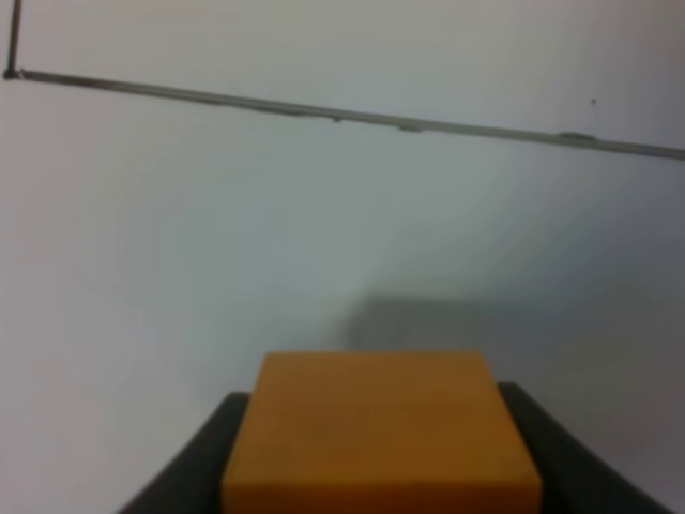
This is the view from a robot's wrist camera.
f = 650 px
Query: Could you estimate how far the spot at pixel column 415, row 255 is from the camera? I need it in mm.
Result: 159mm
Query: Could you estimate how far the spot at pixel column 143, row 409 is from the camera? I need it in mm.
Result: 109mm
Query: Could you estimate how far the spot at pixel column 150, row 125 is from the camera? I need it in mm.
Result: 175mm
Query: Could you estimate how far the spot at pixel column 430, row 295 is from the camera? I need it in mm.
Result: 159mm
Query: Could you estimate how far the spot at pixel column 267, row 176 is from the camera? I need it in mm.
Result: 168mm
